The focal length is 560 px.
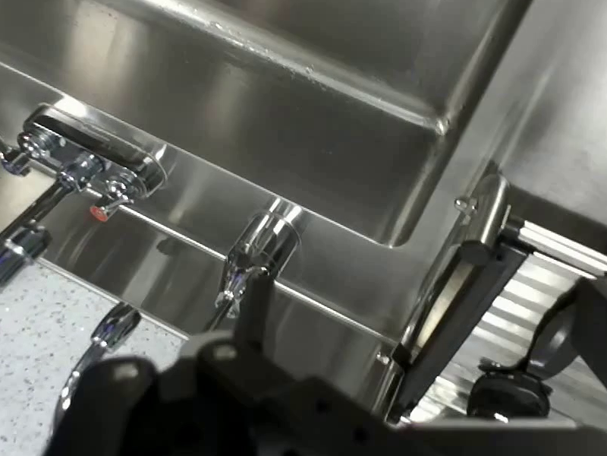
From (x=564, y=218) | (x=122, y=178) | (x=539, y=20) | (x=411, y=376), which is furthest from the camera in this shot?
(x=122, y=178)

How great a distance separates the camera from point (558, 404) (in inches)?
17.15

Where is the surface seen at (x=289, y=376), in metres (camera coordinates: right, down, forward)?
(-0.002, 0.027, 0.101)

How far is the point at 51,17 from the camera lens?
594 millimetres

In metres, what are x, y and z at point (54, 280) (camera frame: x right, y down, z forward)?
(-0.255, 0.054, 0.577)

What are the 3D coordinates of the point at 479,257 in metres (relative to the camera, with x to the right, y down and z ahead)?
(0.092, 0.015, 0.287)

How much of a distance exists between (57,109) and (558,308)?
48.4 centimetres

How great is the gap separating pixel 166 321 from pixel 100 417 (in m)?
0.48

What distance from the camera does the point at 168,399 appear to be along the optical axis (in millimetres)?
110

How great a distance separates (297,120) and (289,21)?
0.339 ft

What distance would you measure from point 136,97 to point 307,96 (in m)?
0.17

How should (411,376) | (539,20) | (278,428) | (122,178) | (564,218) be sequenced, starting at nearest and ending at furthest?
(278,428), (539,20), (564,218), (411,376), (122,178)

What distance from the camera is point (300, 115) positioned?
1.810 ft

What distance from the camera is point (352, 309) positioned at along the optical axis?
57.2 centimetres

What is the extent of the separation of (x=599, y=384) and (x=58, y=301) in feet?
1.61

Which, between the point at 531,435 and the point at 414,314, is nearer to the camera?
the point at 531,435

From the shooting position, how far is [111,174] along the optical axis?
542 millimetres

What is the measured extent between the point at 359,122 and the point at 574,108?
26.8 cm

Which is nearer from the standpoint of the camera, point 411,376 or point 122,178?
point 411,376

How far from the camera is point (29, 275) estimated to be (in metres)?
0.58

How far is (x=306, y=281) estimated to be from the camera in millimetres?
577

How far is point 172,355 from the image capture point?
54.8cm
